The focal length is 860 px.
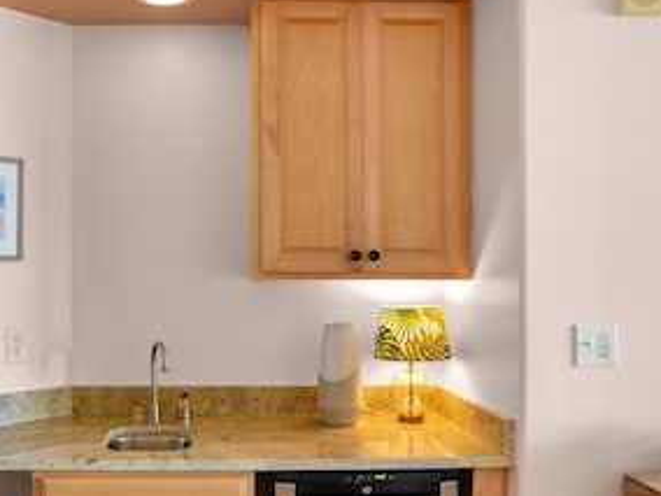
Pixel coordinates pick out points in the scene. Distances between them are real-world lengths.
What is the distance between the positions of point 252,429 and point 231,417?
23 cm

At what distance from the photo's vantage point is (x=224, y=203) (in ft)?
10.0

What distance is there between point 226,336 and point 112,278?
45 centimetres

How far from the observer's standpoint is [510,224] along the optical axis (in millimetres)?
2473

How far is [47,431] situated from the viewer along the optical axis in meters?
2.62

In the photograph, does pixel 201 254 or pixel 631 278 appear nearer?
pixel 631 278

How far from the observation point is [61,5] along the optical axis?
2.78 meters

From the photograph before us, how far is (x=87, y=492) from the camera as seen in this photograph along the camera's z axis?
2258 mm

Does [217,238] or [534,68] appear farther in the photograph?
[217,238]

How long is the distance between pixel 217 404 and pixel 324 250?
2.36ft

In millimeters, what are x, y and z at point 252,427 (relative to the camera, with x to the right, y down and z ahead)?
(-261, 595, 2814)

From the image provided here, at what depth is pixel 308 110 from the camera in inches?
107

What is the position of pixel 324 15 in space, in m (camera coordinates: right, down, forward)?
(-0.03, -0.71, 2.73)

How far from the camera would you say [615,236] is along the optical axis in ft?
7.97

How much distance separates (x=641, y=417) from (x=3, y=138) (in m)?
2.09

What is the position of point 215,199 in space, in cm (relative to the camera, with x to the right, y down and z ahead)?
(-41, -17, 306)

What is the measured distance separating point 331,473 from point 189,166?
49.4 inches

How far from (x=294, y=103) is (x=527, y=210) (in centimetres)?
79

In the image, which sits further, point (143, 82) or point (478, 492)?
point (143, 82)

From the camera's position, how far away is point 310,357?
306 centimetres

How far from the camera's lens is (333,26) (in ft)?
8.98
